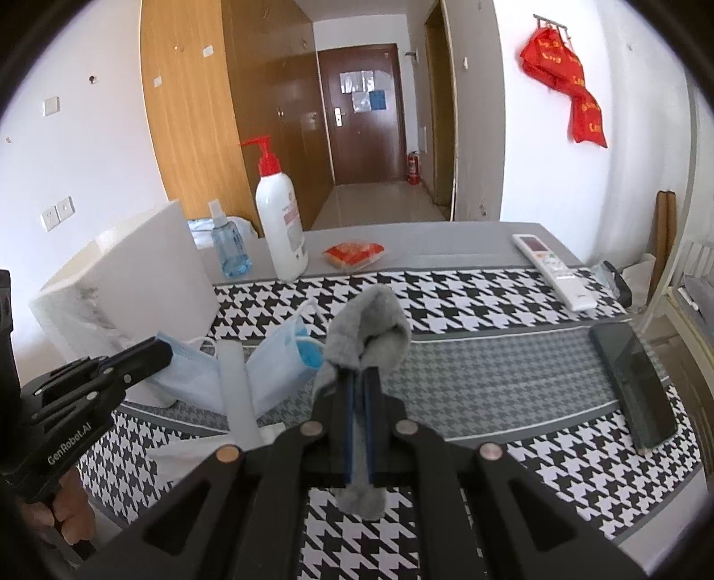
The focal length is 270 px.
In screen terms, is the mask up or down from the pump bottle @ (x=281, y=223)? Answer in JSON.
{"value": "down"}
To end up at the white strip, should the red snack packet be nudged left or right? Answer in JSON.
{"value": "left"}
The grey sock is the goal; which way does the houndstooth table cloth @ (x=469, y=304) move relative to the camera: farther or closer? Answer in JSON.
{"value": "closer"}
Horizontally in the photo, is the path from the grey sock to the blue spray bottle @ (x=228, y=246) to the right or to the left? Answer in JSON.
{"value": "left"}
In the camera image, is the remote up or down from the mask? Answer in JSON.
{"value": "up"}
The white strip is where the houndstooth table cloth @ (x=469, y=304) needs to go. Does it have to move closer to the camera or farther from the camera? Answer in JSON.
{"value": "closer"}
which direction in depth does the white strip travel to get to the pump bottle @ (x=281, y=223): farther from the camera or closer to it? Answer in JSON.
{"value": "farther"}
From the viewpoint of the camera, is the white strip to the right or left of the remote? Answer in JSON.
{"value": "left"}
